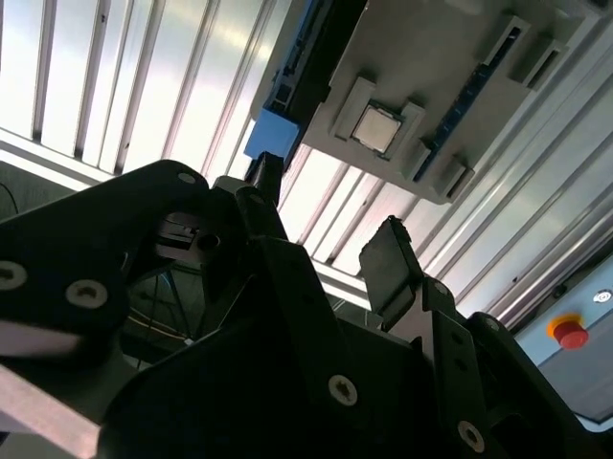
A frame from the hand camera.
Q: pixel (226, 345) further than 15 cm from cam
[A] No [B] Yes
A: [A] No
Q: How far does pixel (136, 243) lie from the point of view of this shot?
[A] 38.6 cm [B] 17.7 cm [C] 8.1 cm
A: [C] 8.1 cm
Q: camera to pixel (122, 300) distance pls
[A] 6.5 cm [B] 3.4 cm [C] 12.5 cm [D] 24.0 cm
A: [A] 6.5 cm
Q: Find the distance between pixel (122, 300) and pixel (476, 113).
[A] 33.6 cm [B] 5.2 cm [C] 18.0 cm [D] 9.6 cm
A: [A] 33.6 cm
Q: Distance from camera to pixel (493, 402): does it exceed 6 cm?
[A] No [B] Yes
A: [B] Yes
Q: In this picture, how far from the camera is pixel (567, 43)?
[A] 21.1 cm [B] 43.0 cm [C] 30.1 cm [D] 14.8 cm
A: [C] 30.1 cm
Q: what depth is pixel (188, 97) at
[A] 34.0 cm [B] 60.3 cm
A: [A] 34.0 cm
